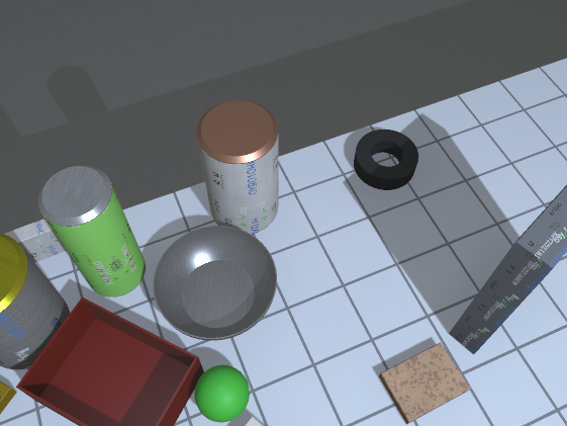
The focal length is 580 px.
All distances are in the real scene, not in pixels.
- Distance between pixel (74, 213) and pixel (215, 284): 15.4 cm
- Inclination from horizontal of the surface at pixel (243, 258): 43 deg
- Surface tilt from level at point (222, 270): 0 deg
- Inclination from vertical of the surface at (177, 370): 90 deg
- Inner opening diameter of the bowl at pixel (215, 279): 10.2 cm
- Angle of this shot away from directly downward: 31 deg
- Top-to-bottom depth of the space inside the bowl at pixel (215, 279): 2.9 cm
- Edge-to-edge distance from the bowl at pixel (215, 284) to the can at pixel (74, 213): 1.9 cm
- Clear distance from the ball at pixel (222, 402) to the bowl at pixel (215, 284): 2.0 cm
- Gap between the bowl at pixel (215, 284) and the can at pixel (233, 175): 1.1 cm
